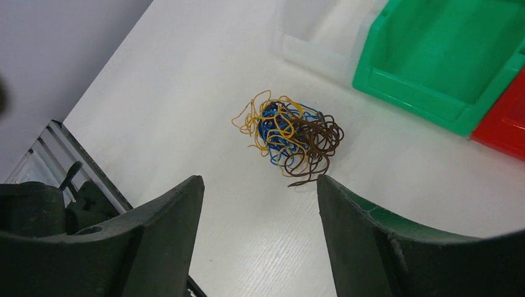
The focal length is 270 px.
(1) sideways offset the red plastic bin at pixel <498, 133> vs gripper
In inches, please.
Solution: right: 7.9
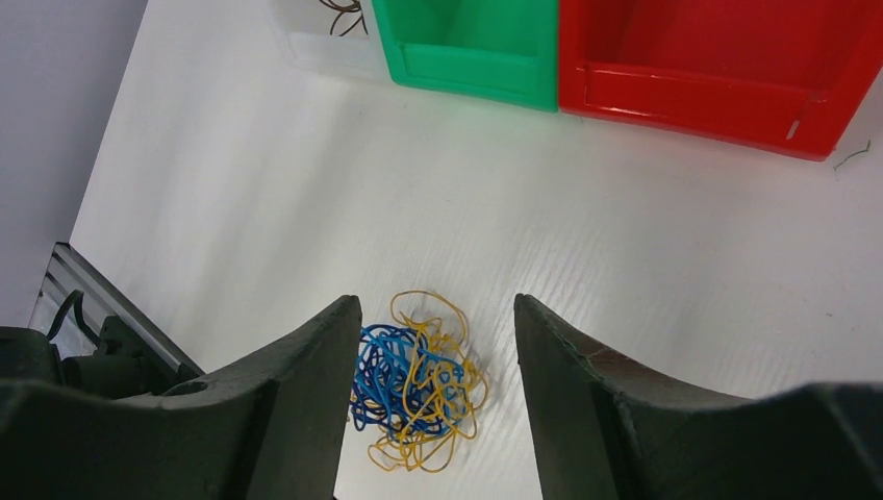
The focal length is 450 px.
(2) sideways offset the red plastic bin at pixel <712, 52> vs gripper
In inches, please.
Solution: right: 5.7
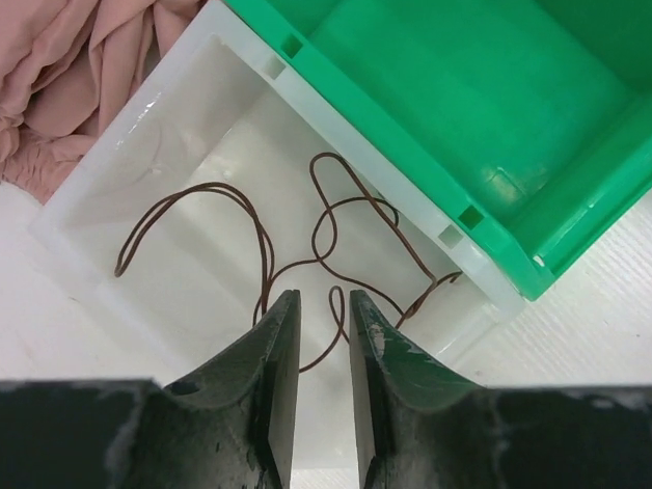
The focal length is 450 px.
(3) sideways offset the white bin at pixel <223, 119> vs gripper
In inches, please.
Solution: left: 2.0
